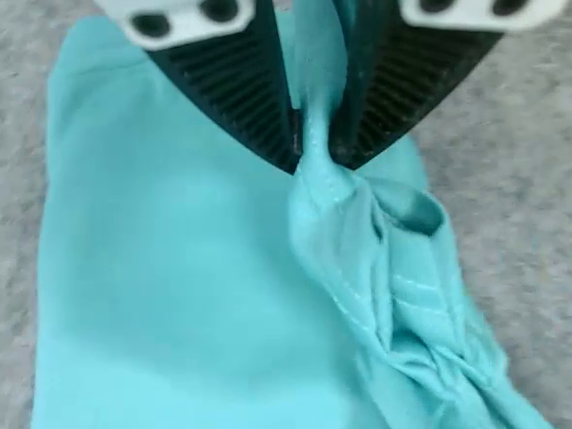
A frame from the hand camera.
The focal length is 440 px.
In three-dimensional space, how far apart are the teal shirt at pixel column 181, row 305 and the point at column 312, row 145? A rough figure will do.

Approx. 6cm.

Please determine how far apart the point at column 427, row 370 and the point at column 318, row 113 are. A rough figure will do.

Approx. 7cm.

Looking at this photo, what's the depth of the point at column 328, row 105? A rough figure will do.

Approx. 12cm.

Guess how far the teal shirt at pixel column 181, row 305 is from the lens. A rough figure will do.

Approx. 13cm.

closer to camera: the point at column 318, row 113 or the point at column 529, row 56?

The point at column 318, row 113.

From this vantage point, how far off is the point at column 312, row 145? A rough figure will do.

Approx. 12cm.

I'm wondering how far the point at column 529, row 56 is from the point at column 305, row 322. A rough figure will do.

Approx. 15cm.

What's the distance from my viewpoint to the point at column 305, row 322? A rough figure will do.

Approx. 13cm.

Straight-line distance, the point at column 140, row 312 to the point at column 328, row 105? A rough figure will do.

Approx. 8cm.

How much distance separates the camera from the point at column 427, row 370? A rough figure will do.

Approx. 12cm.

